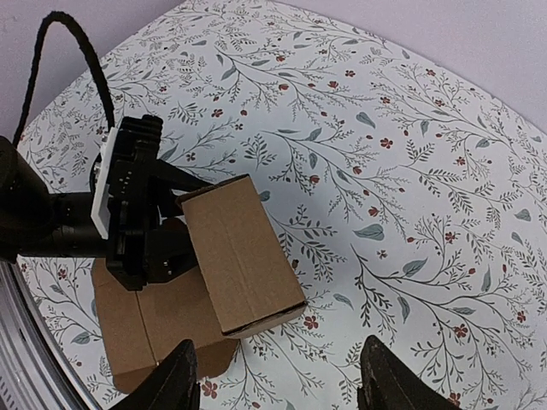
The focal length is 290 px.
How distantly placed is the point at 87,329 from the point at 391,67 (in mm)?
576

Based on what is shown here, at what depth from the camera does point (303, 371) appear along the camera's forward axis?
9.74 inches

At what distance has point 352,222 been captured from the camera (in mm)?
310

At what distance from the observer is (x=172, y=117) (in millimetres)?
405

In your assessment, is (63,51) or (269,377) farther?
(63,51)

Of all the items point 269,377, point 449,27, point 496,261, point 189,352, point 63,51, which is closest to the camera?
point 189,352

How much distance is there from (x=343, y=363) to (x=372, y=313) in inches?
2.28

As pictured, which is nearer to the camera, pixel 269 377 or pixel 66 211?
pixel 66 211

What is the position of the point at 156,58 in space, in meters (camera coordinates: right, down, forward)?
(-0.228, -0.280, 0.486)

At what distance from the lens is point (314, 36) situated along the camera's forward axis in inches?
18.42

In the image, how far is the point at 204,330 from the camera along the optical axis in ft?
0.68

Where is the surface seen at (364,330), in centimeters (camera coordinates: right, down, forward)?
(8.8, 12.4, 25.9)

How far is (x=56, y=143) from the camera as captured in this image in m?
0.42

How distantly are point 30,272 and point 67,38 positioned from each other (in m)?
0.50

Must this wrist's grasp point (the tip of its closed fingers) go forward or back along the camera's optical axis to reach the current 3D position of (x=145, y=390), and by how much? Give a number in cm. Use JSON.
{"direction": "back", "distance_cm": 3.4}

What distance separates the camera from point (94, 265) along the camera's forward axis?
23.5 cm

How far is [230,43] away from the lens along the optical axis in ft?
1.57

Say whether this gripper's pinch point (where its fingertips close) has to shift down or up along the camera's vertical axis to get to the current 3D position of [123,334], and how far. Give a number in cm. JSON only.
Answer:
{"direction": "down", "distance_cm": 5.7}

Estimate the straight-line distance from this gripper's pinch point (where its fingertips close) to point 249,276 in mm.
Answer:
100

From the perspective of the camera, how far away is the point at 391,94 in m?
0.39

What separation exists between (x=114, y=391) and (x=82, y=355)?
6.0cm

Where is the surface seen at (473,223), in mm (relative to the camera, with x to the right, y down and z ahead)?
(239, 24, 293)

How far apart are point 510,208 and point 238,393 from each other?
0.39 meters

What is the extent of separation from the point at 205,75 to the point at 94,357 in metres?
0.44

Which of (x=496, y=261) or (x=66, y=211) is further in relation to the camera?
(x=496, y=261)

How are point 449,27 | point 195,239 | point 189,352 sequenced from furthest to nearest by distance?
1. point 449,27
2. point 195,239
3. point 189,352

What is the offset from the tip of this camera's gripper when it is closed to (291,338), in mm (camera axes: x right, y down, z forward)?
(15, 79, 170)
